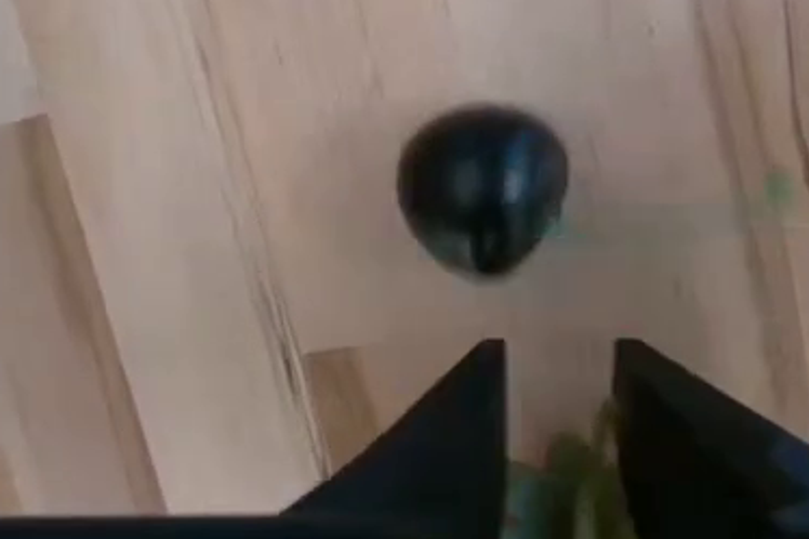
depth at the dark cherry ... 10cm.
